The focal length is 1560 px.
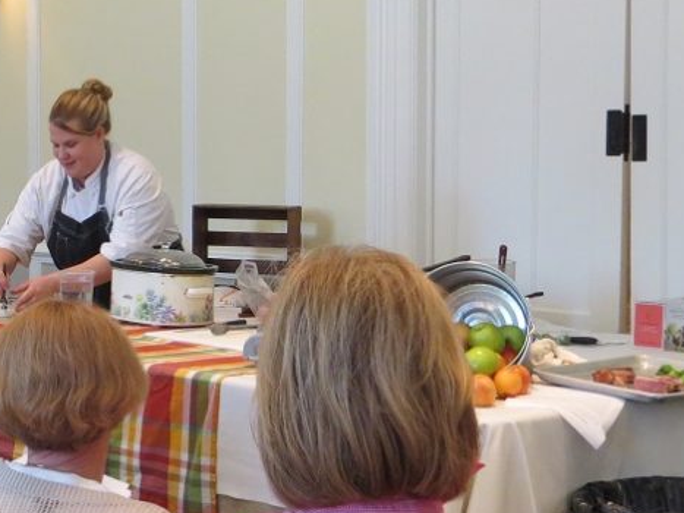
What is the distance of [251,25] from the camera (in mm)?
5713

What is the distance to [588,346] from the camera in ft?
14.0

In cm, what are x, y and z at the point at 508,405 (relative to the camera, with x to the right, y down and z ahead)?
(30, 27, 291)

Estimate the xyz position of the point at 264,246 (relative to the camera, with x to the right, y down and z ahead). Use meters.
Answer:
(-0.28, -0.03, 5.61)

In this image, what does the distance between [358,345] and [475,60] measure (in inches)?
140

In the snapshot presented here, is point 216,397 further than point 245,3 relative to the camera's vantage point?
No

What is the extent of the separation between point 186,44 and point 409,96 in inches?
42.7

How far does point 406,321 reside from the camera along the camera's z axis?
68.6 inches

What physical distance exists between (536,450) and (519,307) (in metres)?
0.44

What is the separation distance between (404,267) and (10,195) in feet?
17.0

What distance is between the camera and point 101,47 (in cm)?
629

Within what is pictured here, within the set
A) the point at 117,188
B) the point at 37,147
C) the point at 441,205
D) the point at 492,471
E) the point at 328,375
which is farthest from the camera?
the point at 37,147

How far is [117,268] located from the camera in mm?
3834

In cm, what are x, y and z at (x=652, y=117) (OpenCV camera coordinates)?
(92, -41, 481)

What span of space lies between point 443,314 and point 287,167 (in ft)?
12.8

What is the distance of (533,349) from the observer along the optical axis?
3250mm

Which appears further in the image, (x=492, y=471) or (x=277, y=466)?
(x=492, y=471)

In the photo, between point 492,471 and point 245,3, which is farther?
point 245,3

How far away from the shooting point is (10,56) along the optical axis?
6.69 m

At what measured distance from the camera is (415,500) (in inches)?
70.1

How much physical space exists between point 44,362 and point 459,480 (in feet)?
1.88

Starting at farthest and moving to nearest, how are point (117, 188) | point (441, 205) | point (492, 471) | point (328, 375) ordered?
point (441, 205), point (117, 188), point (492, 471), point (328, 375)

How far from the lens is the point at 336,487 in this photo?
1739 mm
